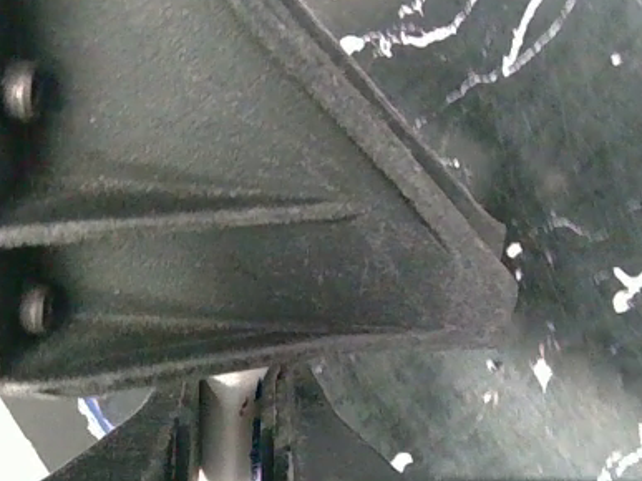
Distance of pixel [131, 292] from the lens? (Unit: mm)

100

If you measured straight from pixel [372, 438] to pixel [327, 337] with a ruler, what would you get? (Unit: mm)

133

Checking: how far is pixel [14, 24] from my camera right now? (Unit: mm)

81

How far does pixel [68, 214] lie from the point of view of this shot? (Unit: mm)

85

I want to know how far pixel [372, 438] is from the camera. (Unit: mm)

230

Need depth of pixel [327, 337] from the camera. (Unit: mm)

107

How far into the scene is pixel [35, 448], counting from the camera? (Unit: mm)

335

